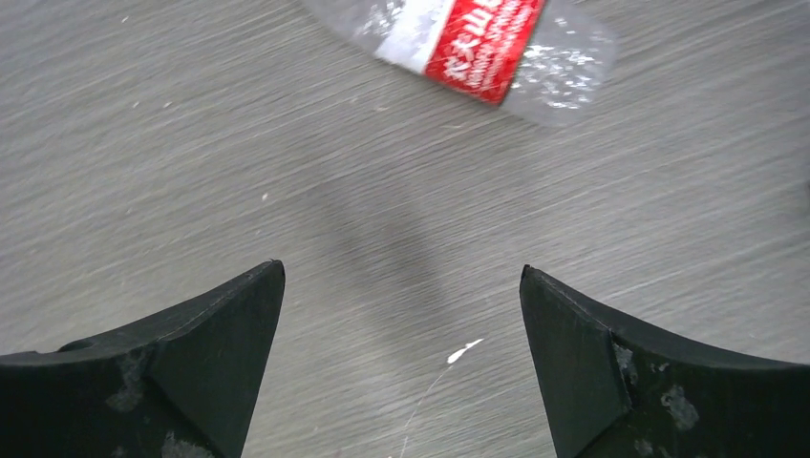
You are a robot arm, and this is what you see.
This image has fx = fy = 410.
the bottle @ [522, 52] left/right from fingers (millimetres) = right 62
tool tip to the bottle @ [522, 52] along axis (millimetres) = 125
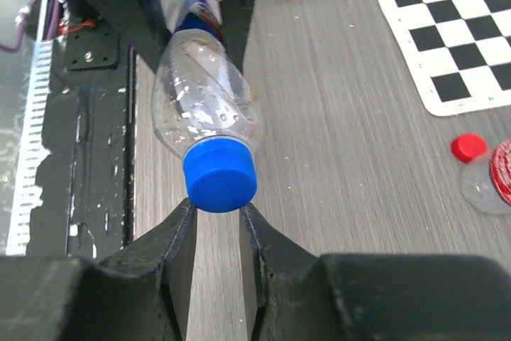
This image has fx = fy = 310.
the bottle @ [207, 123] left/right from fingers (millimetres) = left 4
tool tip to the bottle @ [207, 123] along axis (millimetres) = 19
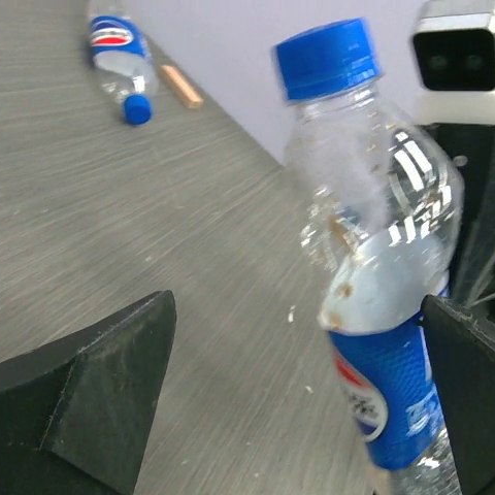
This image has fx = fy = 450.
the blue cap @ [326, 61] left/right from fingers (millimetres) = right 9
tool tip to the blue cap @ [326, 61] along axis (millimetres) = 43
